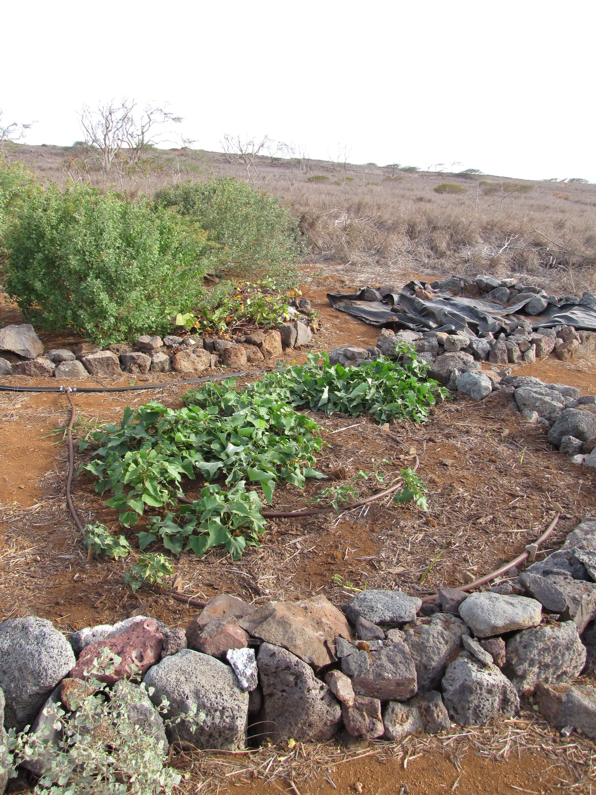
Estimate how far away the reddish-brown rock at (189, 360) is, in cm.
500.4
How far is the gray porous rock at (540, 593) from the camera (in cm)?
229.9
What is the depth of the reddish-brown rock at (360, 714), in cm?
186.4
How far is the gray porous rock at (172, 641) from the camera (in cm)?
193.7
